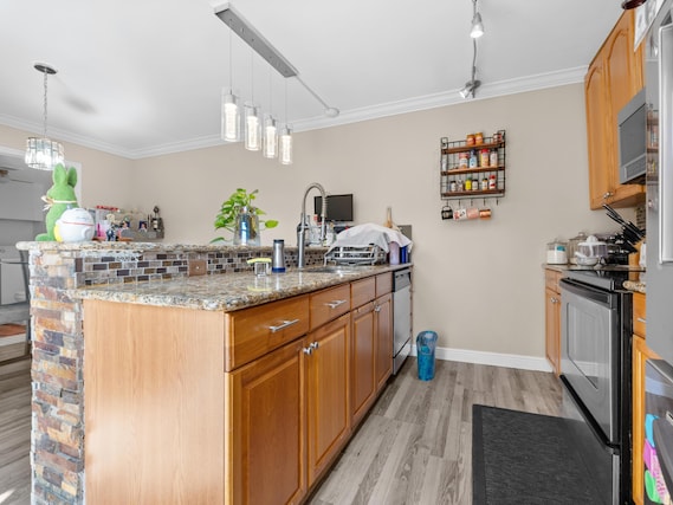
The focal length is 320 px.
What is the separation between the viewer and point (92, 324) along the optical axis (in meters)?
1.15

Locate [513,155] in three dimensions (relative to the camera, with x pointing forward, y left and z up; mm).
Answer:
(2756, -1592, 869)

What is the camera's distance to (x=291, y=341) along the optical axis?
115 cm

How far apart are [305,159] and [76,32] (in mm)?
2087

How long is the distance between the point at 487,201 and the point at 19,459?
3.58m

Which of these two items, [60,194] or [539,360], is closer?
[60,194]

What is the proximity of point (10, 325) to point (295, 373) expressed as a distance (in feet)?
18.9

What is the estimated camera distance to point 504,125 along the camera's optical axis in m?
2.80

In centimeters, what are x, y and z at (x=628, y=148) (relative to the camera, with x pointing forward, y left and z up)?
(175, -169, 60)

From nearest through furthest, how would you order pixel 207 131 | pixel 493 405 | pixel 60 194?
1. pixel 60 194
2. pixel 493 405
3. pixel 207 131

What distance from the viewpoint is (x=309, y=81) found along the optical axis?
2.84 meters

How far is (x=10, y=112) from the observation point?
3.60 meters

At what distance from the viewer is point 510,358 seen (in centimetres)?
277

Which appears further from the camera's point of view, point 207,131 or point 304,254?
point 207,131

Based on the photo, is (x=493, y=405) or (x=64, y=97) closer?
(x=493, y=405)

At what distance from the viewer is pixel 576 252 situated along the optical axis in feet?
7.36

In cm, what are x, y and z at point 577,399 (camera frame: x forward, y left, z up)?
(148, -117, -71)

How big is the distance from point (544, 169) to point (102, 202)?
17.9ft

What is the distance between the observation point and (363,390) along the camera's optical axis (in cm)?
183

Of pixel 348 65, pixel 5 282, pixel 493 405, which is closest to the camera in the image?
pixel 493 405

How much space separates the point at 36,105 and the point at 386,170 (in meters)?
3.71

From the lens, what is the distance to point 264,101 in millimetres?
3294

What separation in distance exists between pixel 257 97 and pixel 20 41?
170 centimetres
